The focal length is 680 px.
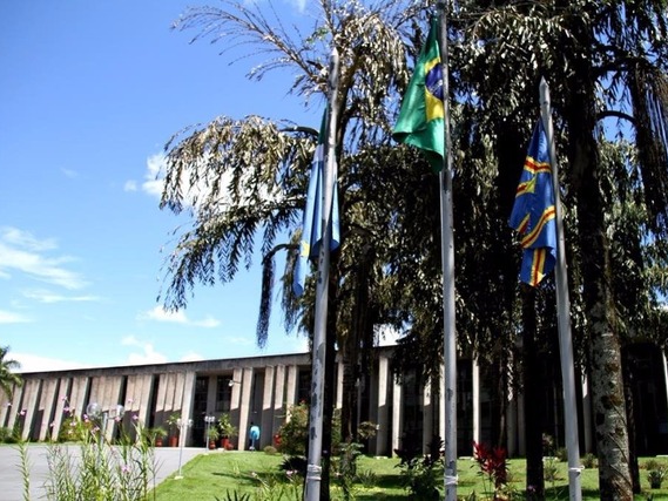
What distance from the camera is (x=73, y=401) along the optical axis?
5543 centimetres

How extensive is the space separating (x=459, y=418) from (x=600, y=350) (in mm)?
32516

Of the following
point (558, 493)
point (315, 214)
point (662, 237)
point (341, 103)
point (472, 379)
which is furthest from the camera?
point (472, 379)

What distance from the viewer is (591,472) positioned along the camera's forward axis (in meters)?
22.8

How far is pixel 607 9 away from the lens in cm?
921

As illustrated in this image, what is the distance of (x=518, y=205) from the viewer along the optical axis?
7880 mm

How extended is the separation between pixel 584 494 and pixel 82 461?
50.1 feet

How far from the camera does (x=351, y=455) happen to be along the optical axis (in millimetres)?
15956

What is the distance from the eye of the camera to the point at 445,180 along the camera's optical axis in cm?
701

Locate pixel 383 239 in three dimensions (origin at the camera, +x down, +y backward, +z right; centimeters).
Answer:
(-21, -1316, 96)

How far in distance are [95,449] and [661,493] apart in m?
16.9

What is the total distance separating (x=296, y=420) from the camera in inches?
936

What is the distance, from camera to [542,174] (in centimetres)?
778

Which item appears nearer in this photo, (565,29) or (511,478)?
(565,29)

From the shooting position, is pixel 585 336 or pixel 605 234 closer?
pixel 605 234

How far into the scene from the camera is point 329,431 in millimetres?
11910

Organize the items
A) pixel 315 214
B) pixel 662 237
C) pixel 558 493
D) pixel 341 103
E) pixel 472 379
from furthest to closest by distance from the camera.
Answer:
pixel 472 379
pixel 558 493
pixel 341 103
pixel 662 237
pixel 315 214

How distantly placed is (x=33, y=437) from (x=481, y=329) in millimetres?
55119

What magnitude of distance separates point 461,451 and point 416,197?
30.7 metres

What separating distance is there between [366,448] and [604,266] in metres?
37.1

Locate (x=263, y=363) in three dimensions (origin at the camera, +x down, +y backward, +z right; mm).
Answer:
(7711, -46480, -4815)

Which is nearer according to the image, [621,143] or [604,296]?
[604,296]

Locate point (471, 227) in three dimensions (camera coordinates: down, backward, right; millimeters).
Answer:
(-385, -11067, 2252)
